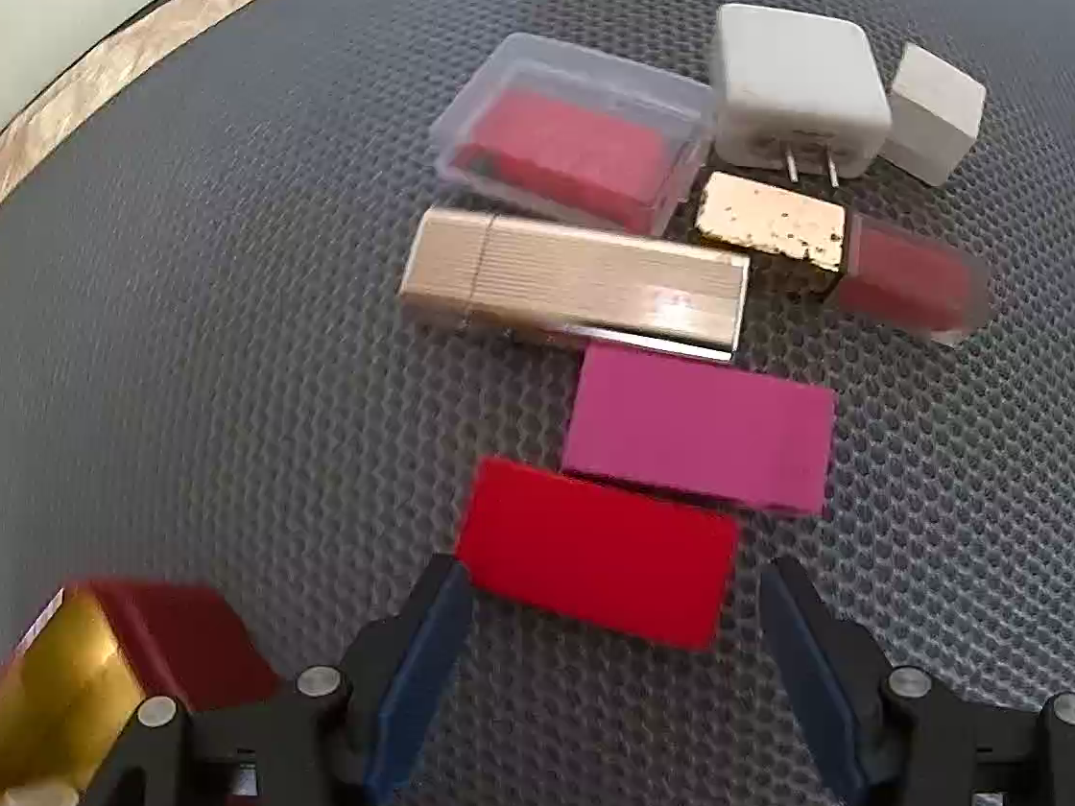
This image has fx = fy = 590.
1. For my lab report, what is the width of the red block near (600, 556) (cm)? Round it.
3
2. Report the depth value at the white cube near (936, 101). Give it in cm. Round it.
15
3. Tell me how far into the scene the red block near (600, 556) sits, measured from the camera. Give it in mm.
129
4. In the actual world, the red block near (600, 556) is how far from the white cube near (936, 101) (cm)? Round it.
17
